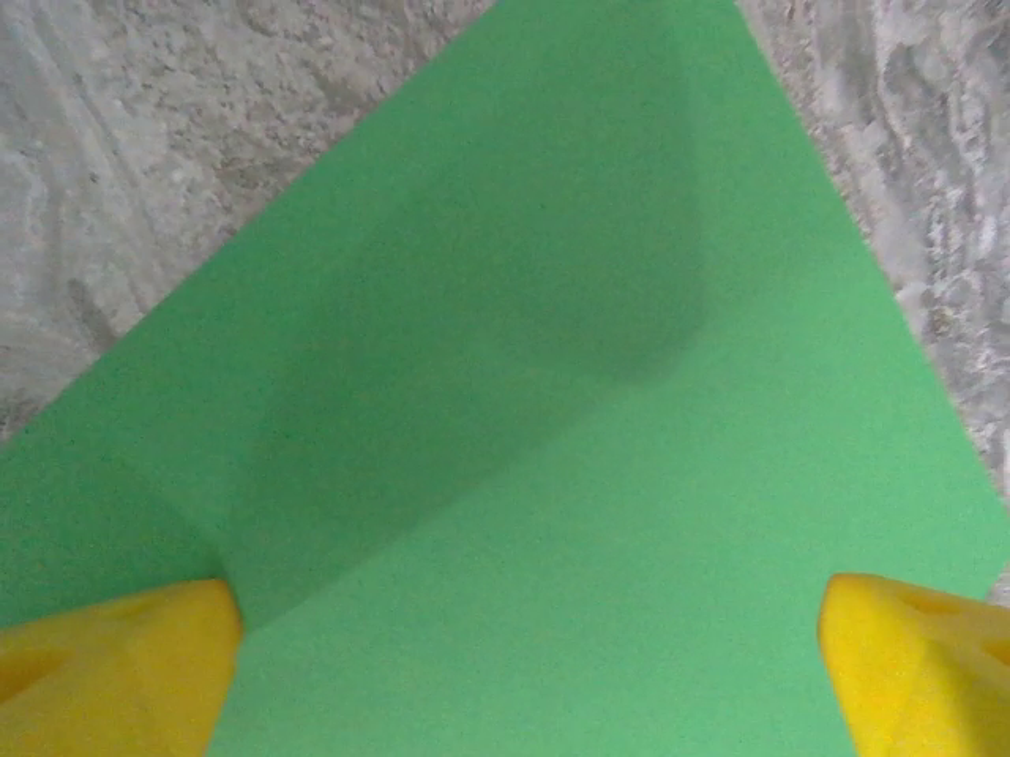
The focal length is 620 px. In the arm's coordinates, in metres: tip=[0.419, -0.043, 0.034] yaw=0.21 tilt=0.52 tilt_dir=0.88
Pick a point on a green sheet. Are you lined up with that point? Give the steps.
Green sheet: at (527, 421)
Where the gripper would land: (485, 572)
Gap right in the picture ≈ 0.007 m
Gap up in the picture ≈ 0.025 m
Picture right, in the arm's axes = (cos(yaw), sin(yaw)) = (cos(0.21), sin(0.21)) = (0.978, 0.208)
Picture up, in the arm's axes = (-sin(yaw), cos(yaw)) = (-0.208, 0.978)
Move = gap right × picture right + gap up × picture up = 0.007 × (0.978, 0.208) + 0.025 × (-0.208, 0.978) = (0.002, 0.026) m
Goal = tip + move = (0.419, -0.043) + (0.002, 0.026) = (0.421, -0.017) m
Distance to move = √(0.002² + 0.026²) = 0.026 m
Lined up (within 0.02 m)? 0.026 ≥ 0.02, so no
